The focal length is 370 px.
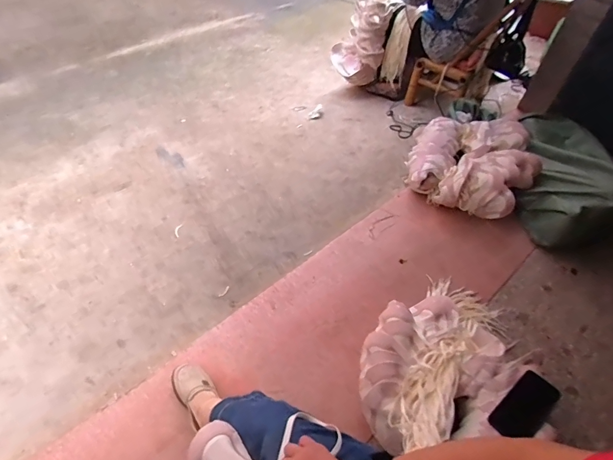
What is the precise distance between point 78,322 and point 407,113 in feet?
5.93

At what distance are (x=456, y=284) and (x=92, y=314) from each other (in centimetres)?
118.9

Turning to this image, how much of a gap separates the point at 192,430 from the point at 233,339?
0.26 metres

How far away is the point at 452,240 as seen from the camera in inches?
52.74

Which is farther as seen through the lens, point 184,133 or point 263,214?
point 184,133

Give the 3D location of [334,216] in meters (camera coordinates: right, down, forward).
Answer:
(0.109, -0.054, 1.412)

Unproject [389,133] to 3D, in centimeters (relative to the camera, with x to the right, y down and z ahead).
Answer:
(42.2, -49.2, 185.6)

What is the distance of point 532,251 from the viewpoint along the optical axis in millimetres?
1331

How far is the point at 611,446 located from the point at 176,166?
69.20 inches

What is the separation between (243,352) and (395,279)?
21.29 inches

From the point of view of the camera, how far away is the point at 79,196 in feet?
4.96

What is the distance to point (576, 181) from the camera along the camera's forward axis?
4.162 ft

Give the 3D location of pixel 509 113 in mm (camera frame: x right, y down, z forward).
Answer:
(1145, -661, 2064)

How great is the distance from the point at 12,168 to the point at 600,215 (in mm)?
2343

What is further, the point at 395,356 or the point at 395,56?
the point at 395,56

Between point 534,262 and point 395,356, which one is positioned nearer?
point 395,356

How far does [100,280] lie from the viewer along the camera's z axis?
121.7cm

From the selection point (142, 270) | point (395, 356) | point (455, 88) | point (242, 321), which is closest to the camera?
point (395, 356)

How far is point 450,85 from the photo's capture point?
1858 millimetres

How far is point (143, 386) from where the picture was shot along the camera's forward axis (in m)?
0.94

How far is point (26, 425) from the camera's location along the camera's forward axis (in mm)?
907

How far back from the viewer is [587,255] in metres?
1.34

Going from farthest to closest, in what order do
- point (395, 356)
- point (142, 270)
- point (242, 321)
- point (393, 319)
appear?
point (142, 270), point (242, 321), point (393, 319), point (395, 356)
